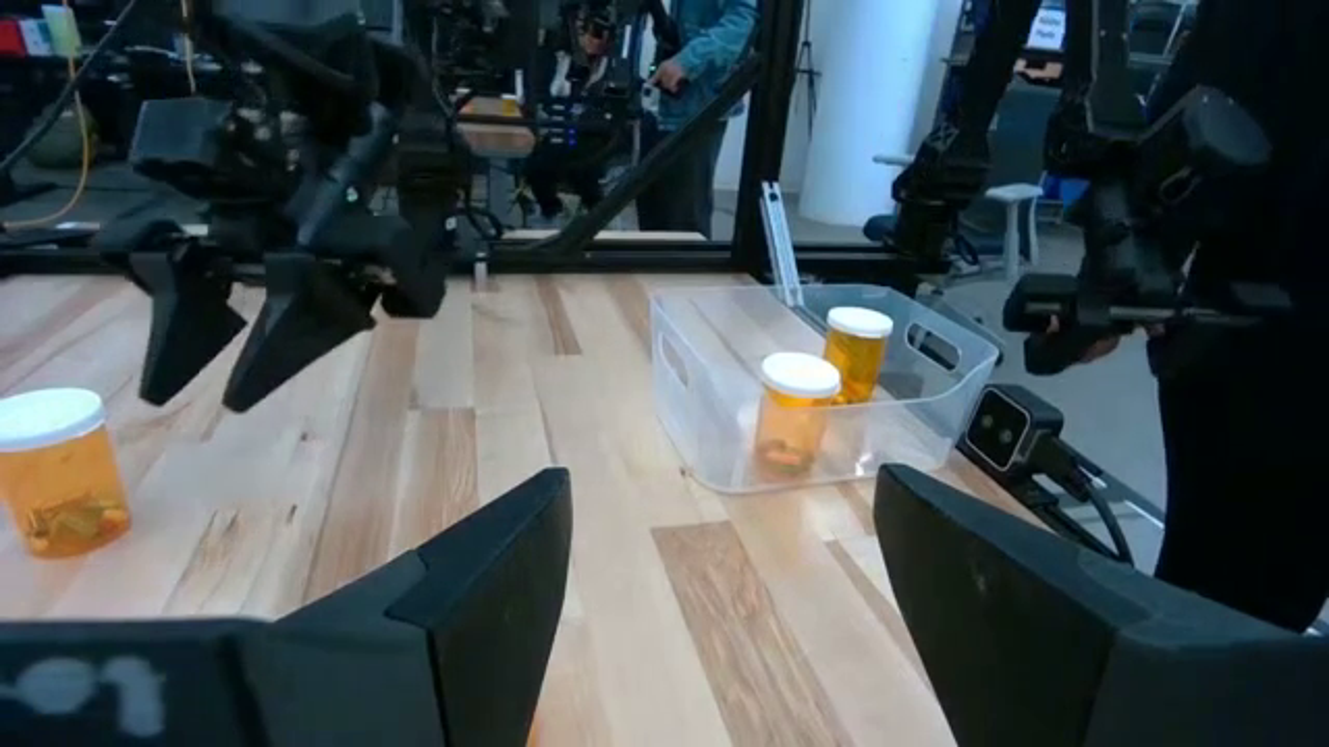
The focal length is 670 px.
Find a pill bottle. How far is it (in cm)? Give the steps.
Position in the image: (63, 490)
Edge pixels: (37, 390), (76, 554)
Span in the image = √((76 − 37)² + (554 − 390)²) = 169 px
Actual span ≈ 7.7 cm
Depth = focal length × actual span ÷ span in the image = 670 × 7.7 ÷ 169 = 30.5 cm
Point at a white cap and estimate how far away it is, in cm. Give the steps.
Position in the image: (800, 374)
Edge pixels: (763, 375), (839, 375)
Span in the image = 839 − 763 = 76 px
Actual span ≈ 4.6 cm
Depth = focal length × actual span ÷ span in the image = 670 × 4.6 ÷ 76 = 40.6 cm
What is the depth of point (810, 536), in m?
0.374
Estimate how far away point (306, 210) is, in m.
0.348
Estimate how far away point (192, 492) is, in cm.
35.7
